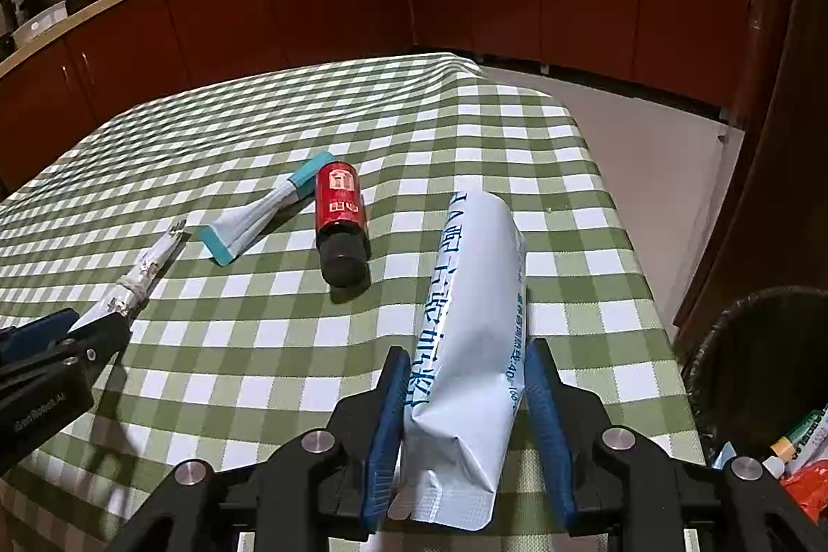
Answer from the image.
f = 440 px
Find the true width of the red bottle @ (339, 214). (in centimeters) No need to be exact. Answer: 2 centimetres
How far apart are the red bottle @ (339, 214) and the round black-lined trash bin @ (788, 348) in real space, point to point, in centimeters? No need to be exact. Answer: 30 centimetres
